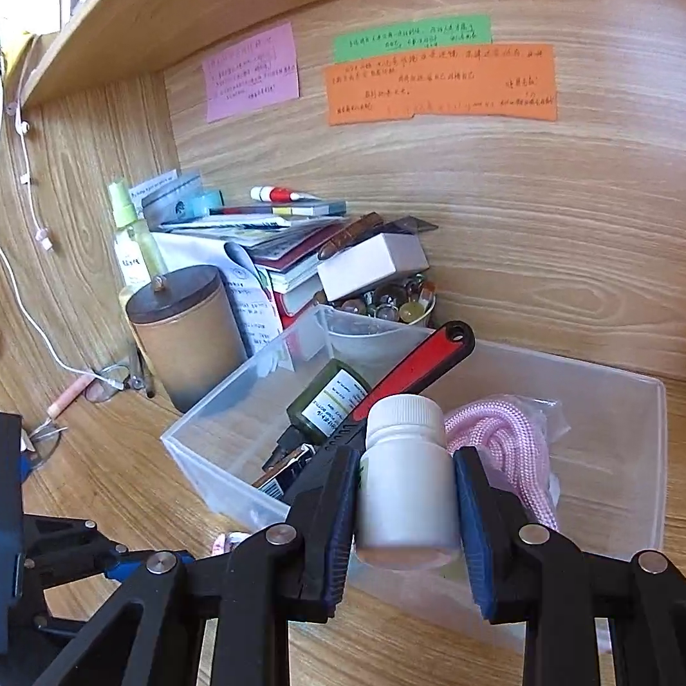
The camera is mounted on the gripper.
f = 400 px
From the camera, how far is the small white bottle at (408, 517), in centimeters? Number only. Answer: 9.4
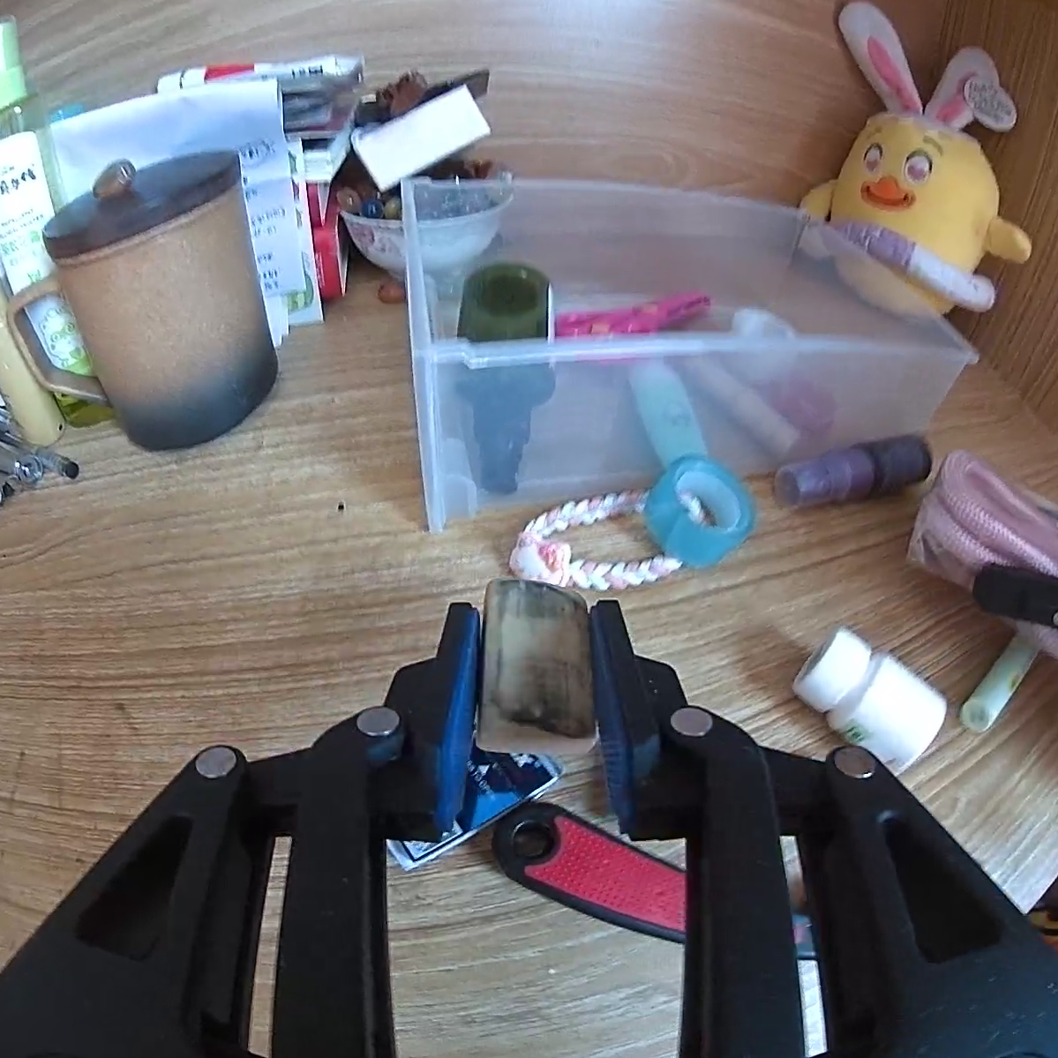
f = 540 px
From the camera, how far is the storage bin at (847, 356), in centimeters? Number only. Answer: 17.6
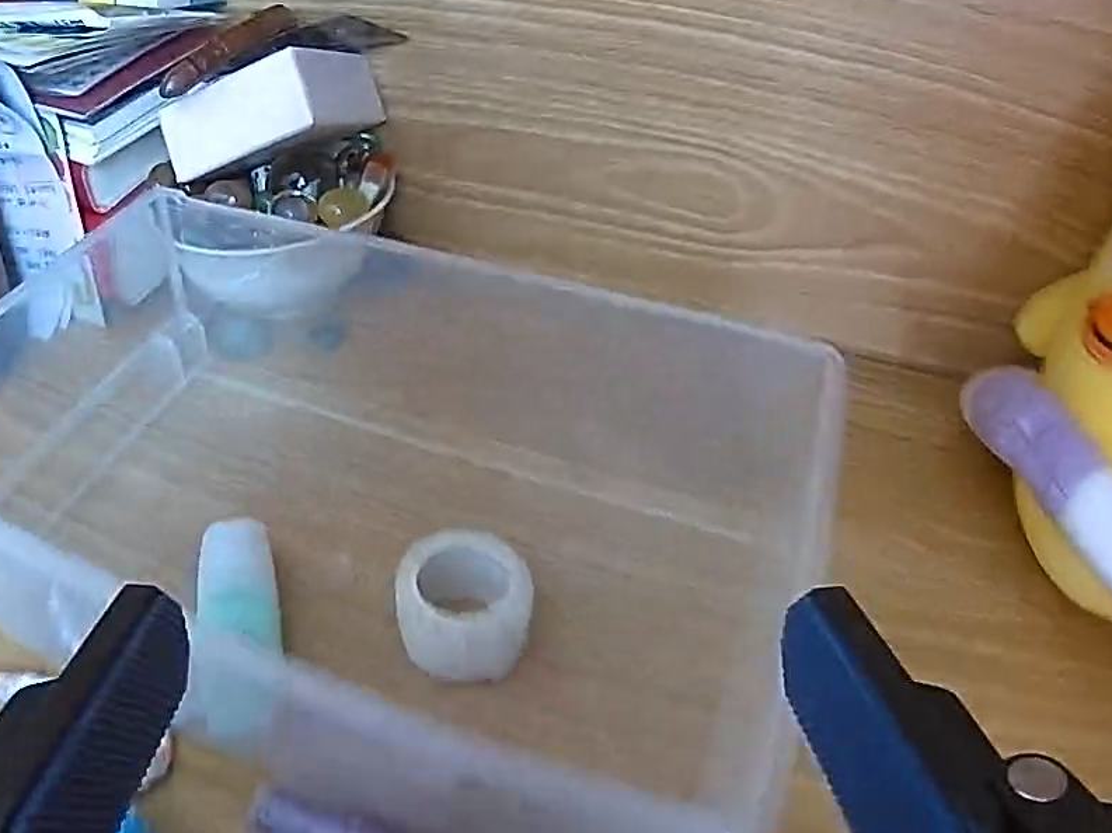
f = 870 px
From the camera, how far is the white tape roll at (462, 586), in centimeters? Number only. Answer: 24.8
